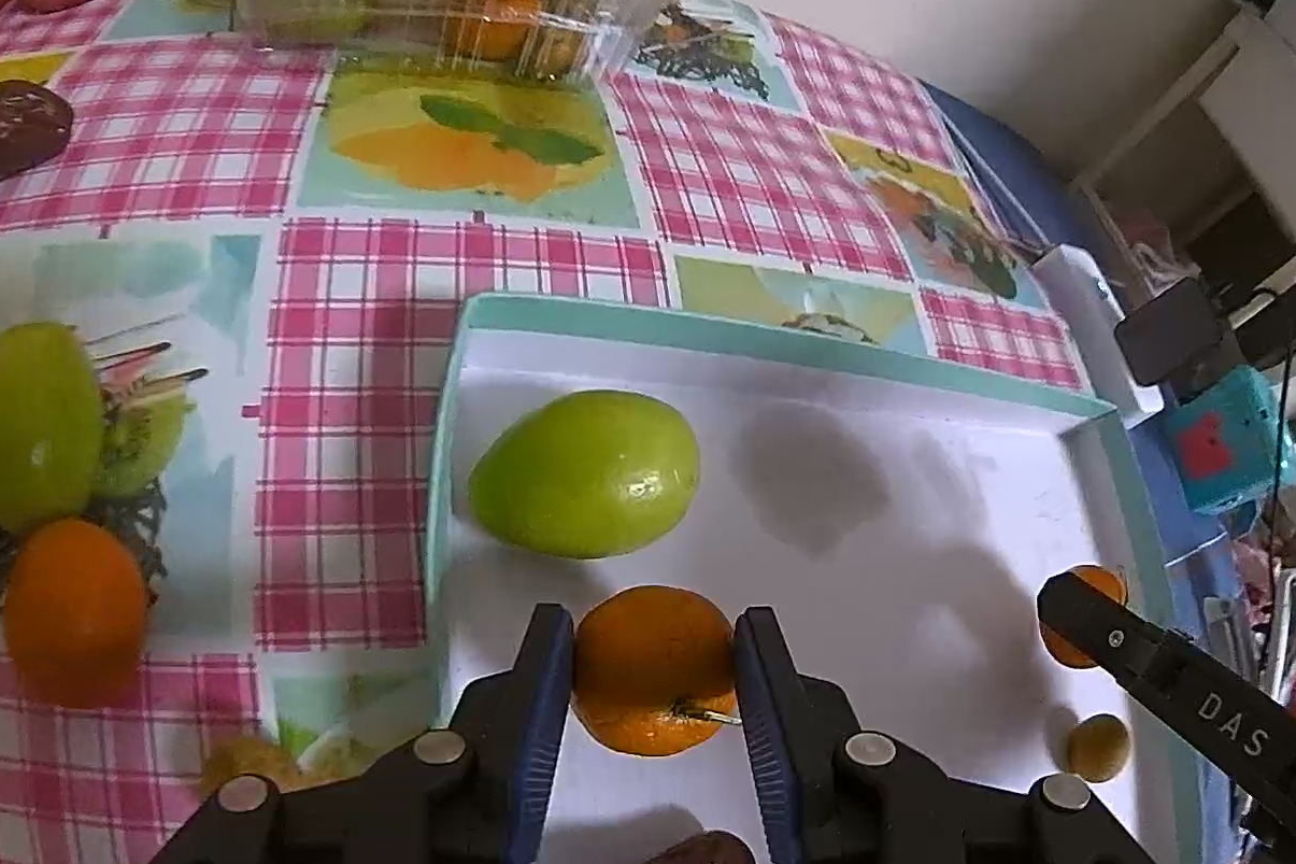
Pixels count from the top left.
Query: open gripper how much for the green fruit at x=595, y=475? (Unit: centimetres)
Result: approximately 3.6 centimeters
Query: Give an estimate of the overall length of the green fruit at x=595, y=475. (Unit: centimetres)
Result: approximately 5.0 centimeters
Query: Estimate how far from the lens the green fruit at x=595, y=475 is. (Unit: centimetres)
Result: approximately 13.6 centimeters
